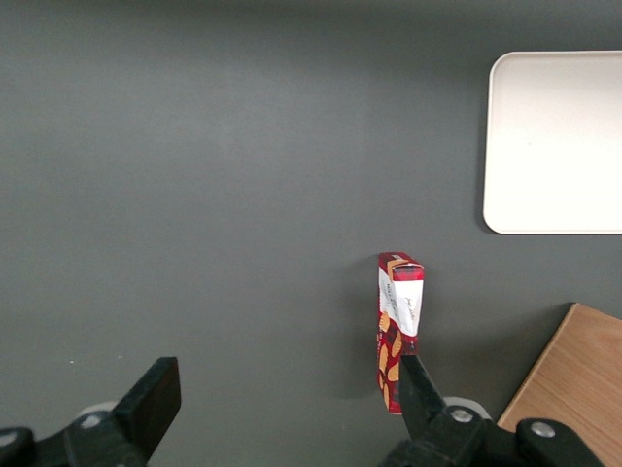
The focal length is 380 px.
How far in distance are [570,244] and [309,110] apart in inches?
17.89

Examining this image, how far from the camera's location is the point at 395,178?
576mm

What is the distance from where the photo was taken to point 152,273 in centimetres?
60.0

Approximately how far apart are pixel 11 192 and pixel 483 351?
2.600ft

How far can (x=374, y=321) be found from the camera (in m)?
0.606

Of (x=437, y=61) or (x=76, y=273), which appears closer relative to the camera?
(x=437, y=61)

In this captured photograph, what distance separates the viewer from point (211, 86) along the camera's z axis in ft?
1.844

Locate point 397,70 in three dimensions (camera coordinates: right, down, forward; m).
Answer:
(0.123, -0.249, 0.557)

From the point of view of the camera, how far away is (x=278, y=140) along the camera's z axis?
1.874 feet

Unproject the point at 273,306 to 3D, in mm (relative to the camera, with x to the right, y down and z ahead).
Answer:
(-64, 109, 605)

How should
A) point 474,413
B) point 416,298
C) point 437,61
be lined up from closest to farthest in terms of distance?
point 474,413 → point 416,298 → point 437,61

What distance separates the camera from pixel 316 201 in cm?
58.2

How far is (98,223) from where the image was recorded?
1.939ft

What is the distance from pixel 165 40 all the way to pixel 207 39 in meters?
0.062

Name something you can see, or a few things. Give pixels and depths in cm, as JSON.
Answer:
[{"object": "box", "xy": [400, 326], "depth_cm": 50.3}]

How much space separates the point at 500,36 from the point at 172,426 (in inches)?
31.63

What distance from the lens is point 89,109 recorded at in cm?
56.9

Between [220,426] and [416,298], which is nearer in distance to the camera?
[416,298]
